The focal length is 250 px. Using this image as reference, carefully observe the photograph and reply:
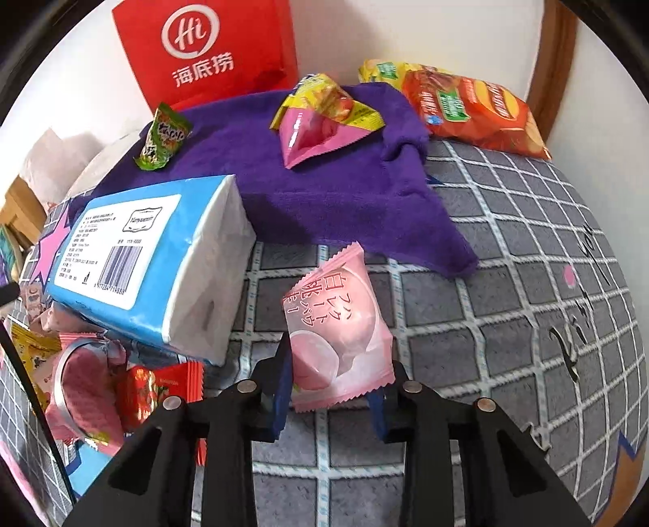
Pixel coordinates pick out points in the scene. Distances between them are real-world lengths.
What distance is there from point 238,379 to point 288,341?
0.04 meters

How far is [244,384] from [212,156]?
0.794 ft

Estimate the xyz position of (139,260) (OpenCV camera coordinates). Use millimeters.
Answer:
(-87, -7, 90)

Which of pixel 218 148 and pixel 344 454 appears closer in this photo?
pixel 344 454

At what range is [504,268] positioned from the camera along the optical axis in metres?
0.14

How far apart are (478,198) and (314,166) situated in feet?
0.46

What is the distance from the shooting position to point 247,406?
7.0 centimetres

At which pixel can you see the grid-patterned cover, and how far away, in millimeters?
(487, 324), 122 millimeters

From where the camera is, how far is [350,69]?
0.32 metres

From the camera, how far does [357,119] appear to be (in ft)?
0.65

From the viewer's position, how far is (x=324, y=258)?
153mm

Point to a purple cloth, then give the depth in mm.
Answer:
(325,195), 134 mm

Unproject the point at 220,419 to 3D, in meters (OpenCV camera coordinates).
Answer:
(-0.032, 0.043, 0.060)

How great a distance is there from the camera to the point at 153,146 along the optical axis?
0.20 metres

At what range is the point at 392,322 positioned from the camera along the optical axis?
5.14 inches

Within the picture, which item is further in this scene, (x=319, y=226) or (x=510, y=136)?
(x=510, y=136)

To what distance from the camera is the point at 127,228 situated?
0.328 feet

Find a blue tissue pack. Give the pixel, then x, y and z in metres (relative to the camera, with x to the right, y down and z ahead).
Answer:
(142, 260), at (-0.085, -0.007, 0.090)

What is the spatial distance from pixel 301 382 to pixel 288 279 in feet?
0.22

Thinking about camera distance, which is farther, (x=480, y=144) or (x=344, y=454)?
(x=480, y=144)
